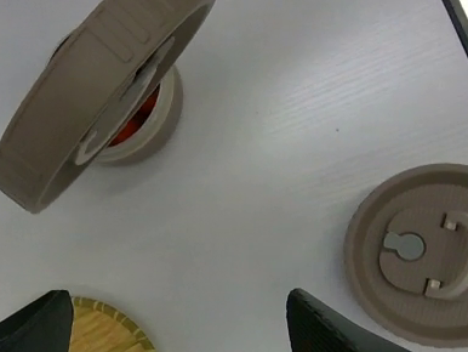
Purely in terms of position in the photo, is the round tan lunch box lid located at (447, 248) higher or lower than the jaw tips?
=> higher
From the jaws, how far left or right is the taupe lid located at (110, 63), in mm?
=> 20 mm left
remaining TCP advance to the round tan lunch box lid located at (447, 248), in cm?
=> 10.5 cm
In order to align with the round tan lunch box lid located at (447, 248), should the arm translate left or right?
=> right
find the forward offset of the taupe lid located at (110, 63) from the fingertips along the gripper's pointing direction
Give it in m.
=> 0.051 m
